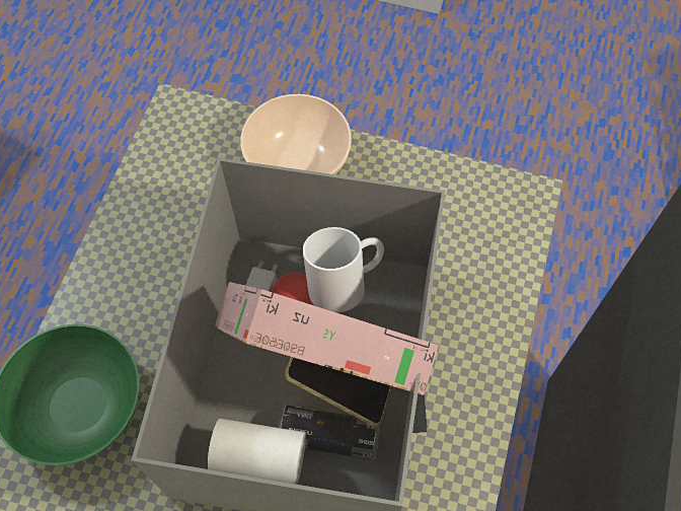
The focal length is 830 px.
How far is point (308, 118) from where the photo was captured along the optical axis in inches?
53.31

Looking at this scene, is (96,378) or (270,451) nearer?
(270,451)

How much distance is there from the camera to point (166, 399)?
3.305 feet

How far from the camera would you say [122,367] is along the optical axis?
117.2 centimetres

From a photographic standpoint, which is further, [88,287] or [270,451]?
[88,287]

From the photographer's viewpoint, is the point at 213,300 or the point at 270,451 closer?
the point at 270,451

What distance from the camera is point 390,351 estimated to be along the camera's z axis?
94.6 cm

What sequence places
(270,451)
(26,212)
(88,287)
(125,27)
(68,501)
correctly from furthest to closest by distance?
(125,27) → (26,212) → (88,287) → (68,501) → (270,451)

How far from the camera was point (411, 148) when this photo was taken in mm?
1360

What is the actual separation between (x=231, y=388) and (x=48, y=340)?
263mm

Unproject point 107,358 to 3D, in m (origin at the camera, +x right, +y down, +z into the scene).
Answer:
(-0.328, 0.145, 1.182)

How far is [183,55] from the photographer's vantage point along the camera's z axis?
8.596ft

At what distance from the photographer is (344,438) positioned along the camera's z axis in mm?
1092

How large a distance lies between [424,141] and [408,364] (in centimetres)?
159.2

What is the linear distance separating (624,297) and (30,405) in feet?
3.237

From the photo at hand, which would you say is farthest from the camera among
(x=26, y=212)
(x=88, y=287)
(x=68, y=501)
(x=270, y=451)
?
(x=26, y=212)

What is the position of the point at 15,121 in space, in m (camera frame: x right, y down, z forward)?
(-0.971, -0.401, 2.512)

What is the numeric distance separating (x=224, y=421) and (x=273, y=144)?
486 mm

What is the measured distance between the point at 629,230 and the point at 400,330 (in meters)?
1.339

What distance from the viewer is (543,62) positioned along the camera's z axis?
2596 millimetres

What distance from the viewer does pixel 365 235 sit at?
1.205 meters

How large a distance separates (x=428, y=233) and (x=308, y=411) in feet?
0.970

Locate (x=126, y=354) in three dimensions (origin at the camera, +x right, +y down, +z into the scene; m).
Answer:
(-0.296, 0.136, 1.156)
